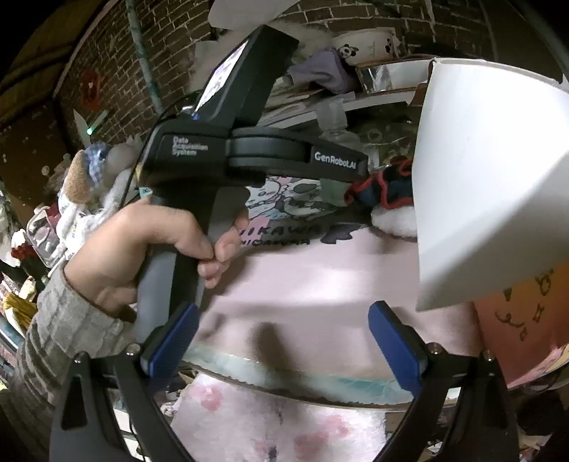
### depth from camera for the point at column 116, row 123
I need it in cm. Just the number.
74.6

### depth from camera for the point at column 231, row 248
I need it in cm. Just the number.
13.3

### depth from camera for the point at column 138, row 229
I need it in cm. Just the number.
9.5

